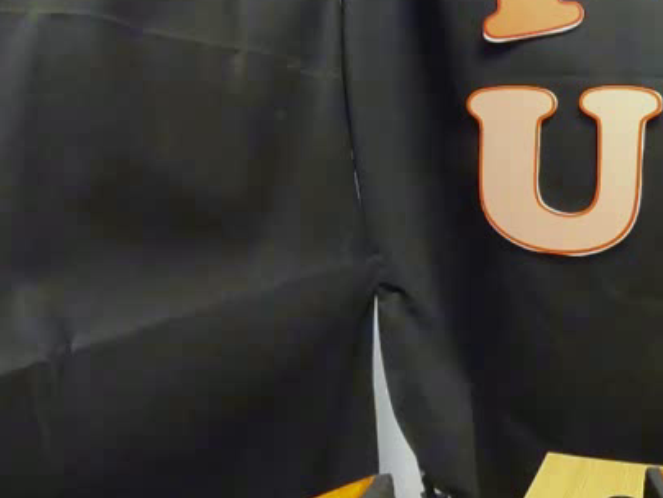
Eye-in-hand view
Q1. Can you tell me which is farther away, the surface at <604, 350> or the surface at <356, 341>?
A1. the surface at <356, 341>

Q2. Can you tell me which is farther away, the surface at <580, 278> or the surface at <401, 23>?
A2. the surface at <401, 23>

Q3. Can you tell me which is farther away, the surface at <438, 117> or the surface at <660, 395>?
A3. the surface at <438, 117>

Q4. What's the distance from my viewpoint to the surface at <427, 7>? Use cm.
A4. 92.0 cm

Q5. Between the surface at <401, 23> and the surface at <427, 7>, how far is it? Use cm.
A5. 6.3 cm

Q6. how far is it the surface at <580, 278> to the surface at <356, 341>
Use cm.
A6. 43.2 cm

